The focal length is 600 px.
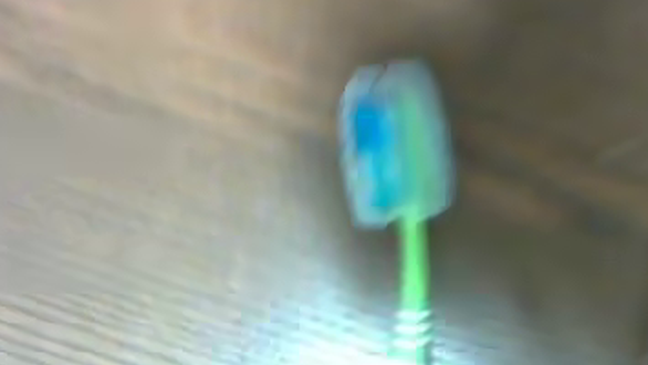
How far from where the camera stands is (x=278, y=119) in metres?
0.168

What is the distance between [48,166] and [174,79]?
0.044 m

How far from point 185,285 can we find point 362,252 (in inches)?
2.00

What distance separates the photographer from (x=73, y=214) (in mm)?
179

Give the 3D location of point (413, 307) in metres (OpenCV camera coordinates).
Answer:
(0.025, 0.034, 0.159)

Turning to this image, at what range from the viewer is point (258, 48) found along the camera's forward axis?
169mm

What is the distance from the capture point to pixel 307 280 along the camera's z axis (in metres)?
0.165

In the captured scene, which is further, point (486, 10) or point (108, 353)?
point (108, 353)

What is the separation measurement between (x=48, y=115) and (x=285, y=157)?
0.225 feet

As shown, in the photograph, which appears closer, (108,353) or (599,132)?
(599,132)

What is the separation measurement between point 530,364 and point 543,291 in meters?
0.020

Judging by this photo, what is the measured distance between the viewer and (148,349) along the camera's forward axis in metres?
0.174

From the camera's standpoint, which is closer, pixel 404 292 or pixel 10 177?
pixel 404 292

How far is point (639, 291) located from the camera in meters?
0.147

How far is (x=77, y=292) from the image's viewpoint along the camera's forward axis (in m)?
0.179

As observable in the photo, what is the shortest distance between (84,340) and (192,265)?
38 millimetres

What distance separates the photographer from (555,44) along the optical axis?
15.3 cm

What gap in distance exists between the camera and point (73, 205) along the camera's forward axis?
0.179 m

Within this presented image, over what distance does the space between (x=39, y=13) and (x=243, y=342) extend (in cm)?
10.8

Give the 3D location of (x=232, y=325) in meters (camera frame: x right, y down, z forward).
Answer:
(-0.025, 0.040, 0.170)

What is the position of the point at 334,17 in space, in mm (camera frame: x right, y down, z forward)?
(4, -45, 165)
